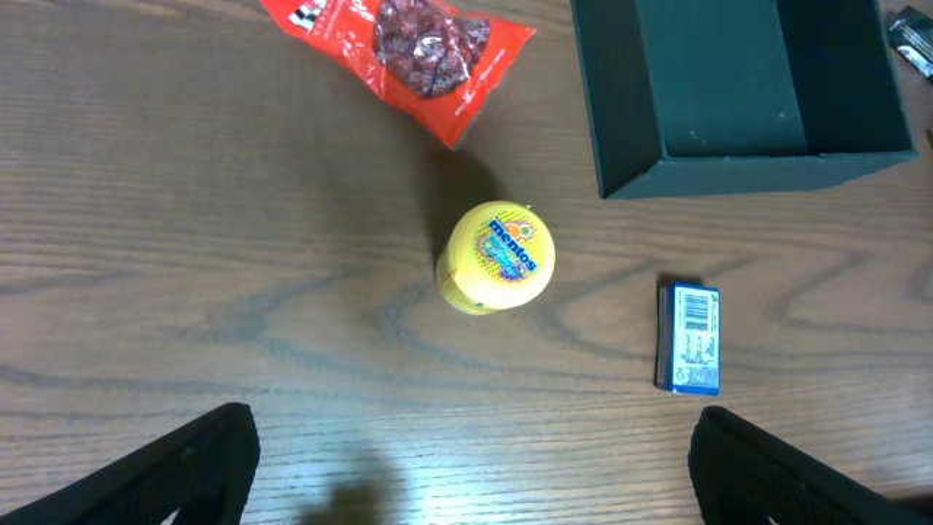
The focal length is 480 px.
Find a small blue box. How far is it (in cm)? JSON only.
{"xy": [688, 301], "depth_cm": 33.3}
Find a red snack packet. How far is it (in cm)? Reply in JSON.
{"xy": [429, 56], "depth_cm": 32.0}
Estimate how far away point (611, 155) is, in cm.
34.3
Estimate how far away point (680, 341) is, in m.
0.33
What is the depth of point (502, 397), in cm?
32.1
